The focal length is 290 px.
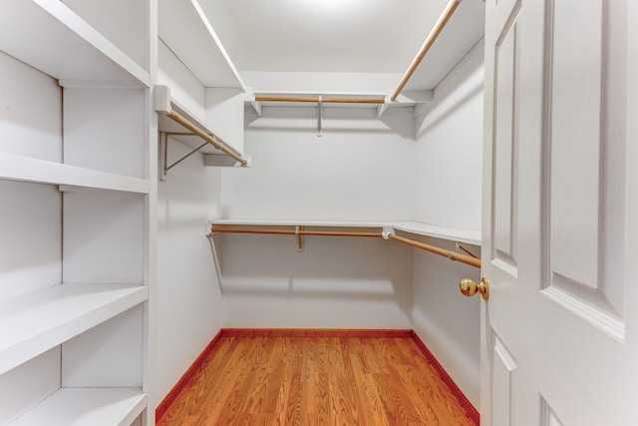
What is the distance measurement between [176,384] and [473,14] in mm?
2418

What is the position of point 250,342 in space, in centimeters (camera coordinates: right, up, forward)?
(-53, -102, 229)

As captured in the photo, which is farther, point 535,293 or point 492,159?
point 492,159

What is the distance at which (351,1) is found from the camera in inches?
60.1

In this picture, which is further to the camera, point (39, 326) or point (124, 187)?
point (124, 187)

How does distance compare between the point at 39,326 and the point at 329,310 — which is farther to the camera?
the point at 329,310

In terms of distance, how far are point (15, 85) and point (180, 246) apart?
114 cm

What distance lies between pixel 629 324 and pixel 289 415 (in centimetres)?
155

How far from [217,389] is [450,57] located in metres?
2.33

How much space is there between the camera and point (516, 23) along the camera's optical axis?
60cm

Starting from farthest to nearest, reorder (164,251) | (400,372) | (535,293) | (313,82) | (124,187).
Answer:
(313,82) → (400,372) → (164,251) → (124,187) → (535,293)

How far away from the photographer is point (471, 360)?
1.50 metres

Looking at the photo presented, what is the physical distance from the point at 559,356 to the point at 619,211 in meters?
0.24

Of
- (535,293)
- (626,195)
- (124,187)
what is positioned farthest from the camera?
(124,187)

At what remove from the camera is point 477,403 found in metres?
1.46

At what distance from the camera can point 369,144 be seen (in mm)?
2441

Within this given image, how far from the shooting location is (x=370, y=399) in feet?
5.26

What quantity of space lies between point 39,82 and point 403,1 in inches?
62.8

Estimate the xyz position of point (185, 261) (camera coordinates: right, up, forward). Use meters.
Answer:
(-0.80, -0.29, 1.76)

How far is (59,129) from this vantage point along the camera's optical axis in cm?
75

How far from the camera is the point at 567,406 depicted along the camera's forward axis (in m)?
0.41

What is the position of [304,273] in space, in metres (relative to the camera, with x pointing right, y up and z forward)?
(-0.12, -0.51, 2.44)

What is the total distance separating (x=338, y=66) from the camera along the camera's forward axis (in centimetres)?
224
